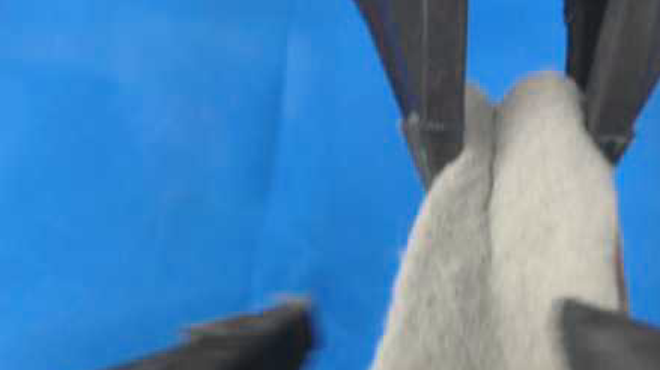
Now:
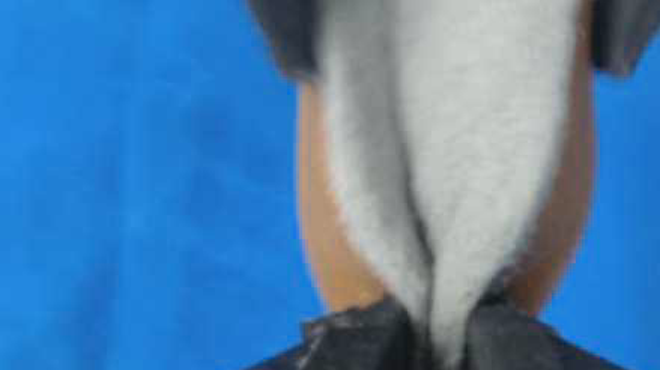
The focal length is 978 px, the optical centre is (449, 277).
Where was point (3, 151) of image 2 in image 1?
[157, 306]
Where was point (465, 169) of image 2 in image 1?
[531, 251]
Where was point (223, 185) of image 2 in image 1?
[324, 336]
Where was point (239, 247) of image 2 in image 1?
out of view
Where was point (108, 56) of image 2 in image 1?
[240, 240]
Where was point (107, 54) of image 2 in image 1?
[239, 239]
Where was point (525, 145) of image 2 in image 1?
[567, 236]
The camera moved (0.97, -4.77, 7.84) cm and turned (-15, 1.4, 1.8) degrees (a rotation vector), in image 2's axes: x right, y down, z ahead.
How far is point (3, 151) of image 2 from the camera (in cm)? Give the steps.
Same point in image 1: (157, 306)
Lens distortion: small
Without the rotation = (157, 306) rotated by (15, -1.4, -1.8) degrees = (120, 55)
Disparity in x = 120 − 3 = 117 px
Pixels from centre = 120 − 449 = -329 px
Depth = (focal length × move right − pixels from centre × move ahead) / disparity = (978 × 0.97 − (-329) × 7.84) / 117 = (948.66 − (-2579.36)) / 117 = 3528.02 / 117 = 30.2 cm
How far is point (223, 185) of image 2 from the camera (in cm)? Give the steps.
Same point in image 1: (324, 336)
Lens distortion: small
Without the rotation = (324, 336) rotated by (15, -1.4, -1.8) degrees = (295, 81)
Disparity in y = 81 − 185 = -104 px
Pixels from centre = 81 − 277 = -196 px
Depth = (focal length × move down − pixels from centre × move ahead) / disparity = (978 × (-4.77) − (-196) × 7.84) / (-104) = (-4665.06 − (-1536.64)) / (-104) = -3128.42 / (-104) = 30.1 cm
